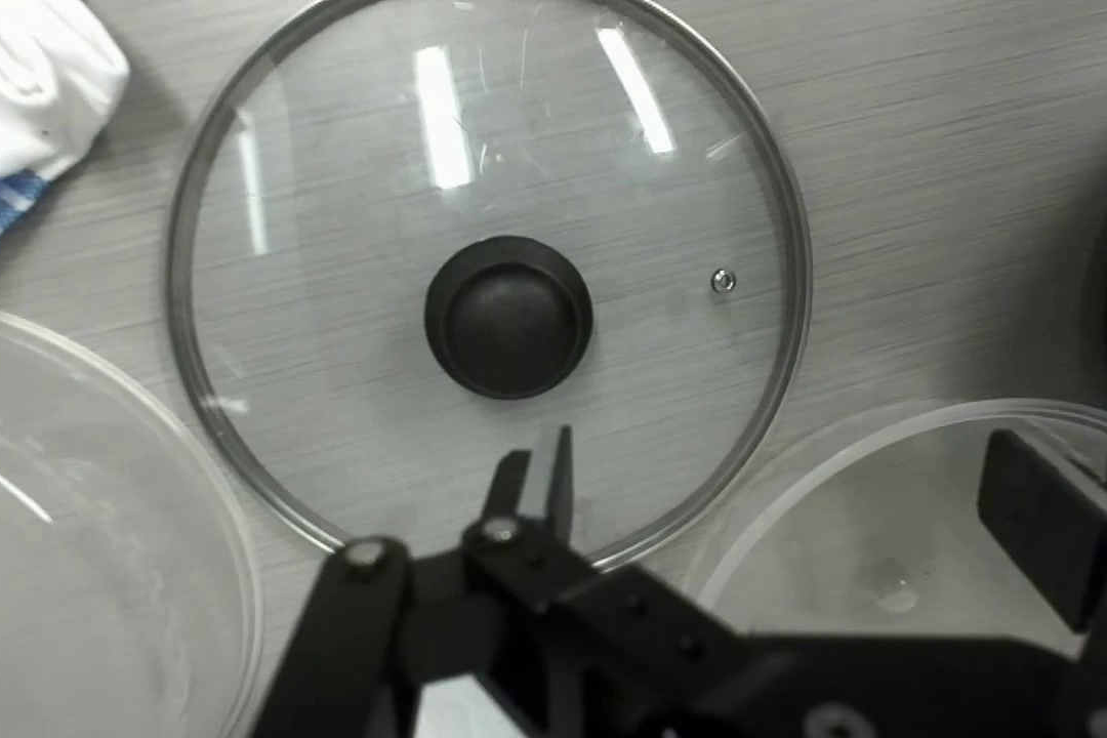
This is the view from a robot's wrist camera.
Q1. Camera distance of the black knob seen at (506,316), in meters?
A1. Its depth is about 0.245 meters.

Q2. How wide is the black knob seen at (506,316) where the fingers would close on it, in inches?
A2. 2.2 inches or so.

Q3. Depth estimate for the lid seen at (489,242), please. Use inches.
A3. Looks like 10.0 inches.

